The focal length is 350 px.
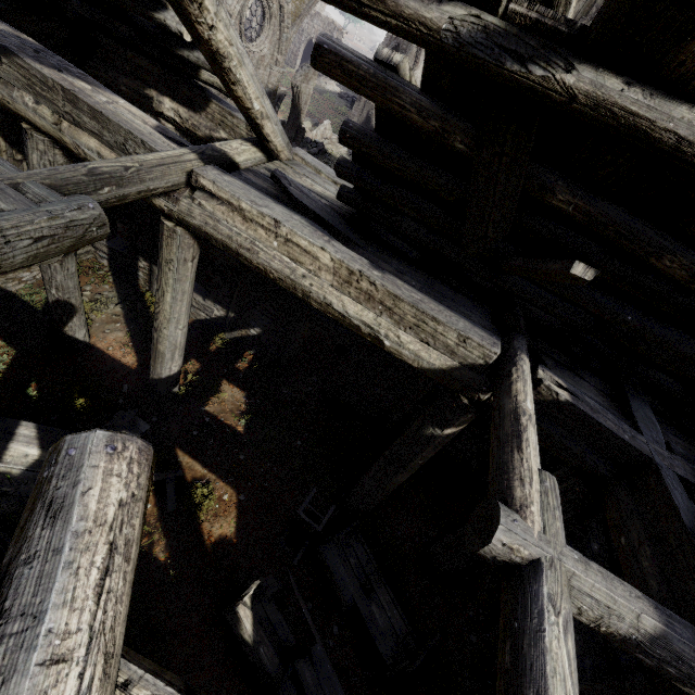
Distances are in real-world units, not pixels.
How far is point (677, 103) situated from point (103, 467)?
315 centimetres

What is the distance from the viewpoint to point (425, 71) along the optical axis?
2361 mm

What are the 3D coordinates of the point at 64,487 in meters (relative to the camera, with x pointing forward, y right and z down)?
(1.39, -1.14, 0.56)

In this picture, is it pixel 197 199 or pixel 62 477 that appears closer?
pixel 62 477

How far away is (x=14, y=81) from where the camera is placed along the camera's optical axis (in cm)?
446

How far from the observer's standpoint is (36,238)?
105 inches

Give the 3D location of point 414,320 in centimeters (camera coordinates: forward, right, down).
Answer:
(424, 82, -32)

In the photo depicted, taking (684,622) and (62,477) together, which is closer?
(62,477)

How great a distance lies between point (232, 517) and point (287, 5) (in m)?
20.3

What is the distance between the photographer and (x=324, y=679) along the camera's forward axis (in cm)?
518

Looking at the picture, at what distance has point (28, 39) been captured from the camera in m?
4.67

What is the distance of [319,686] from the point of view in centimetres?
508

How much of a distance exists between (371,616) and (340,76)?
7465mm

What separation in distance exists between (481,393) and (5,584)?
14.4ft

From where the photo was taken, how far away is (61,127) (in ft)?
14.9

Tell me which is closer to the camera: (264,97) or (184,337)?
(264,97)

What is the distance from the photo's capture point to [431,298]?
4.41m

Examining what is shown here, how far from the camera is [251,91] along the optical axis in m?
4.19

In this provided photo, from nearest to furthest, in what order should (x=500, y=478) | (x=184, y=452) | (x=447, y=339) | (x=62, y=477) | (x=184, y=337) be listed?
(x=62, y=477) < (x=500, y=478) < (x=447, y=339) < (x=184, y=337) < (x=184, y=452)

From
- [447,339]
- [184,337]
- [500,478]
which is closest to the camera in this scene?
[500,478]

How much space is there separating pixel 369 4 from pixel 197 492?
717cm

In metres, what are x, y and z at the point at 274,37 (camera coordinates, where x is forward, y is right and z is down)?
(15.95, -3.36, -14.23)

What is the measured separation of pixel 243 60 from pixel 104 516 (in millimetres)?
4530
